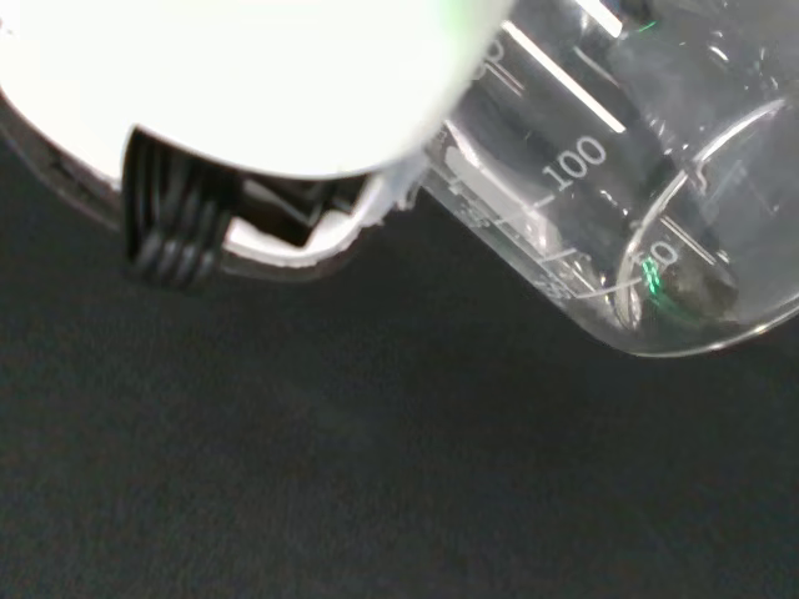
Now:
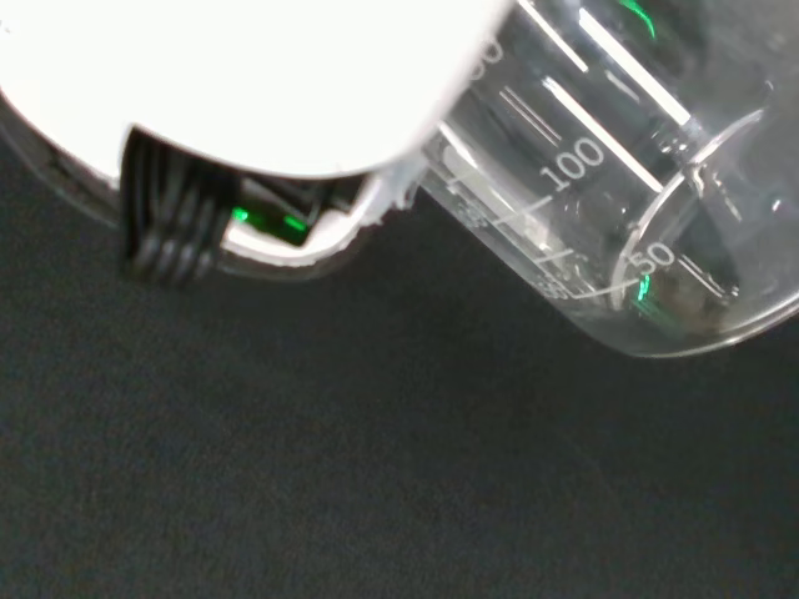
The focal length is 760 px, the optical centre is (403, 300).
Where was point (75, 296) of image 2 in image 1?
[86, 338]
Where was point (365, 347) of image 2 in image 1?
[380, 384]
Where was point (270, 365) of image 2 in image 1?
[281, 405]
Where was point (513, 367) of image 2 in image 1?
[541, 403]
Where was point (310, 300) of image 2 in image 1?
[321, 336]
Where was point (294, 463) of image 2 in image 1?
[308, 510]
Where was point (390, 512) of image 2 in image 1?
[413, 564]
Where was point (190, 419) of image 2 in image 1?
[199, 464]
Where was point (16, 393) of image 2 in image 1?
[26, 439]
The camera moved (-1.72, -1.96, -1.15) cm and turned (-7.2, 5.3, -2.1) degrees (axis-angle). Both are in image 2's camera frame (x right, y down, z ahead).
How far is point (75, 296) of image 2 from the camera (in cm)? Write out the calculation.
Match in image 1: (86, 338)
Lens distortion: small
Corrected for the turn = (86, 338) rotated by (7.2, -5.3, 2.1) degrees = (-1, 228)
Parallax in x = -1 − 75 = -76 px
Pixels from centre = -1 − 403 = -404 px
Depth = (focal length × move right − pixels from centre × move ahead) ÷ parallax = (760 × (-1.72) − (-404) × (-1.15)) ÷ (-76) = (-1307.2 − 464.6) ÷ (-76) = -1771.8 ÷ (-76) = 23.3 cm
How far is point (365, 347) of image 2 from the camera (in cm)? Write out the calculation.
Match in image 1: (380, 384)
Lens distortion: small
Corrected for the turn = (380, 384) rotated by (7.2, -5.3, 2.1) degrees = (308, 286)
Parallax in y = 286 − 347 = -61 px
Pixels from centre = 286 − 300 = -14 px
Depth = (focal length × move down − pixels from centre × move ahead) ÷ parallax = (760 × (-1.96) − (-14) × (-1.15)) ÷ (-61) = (-1489.6 − 16.1) ÷ (-61) = -1505.7 ÷ (-61) = 24.7 cm
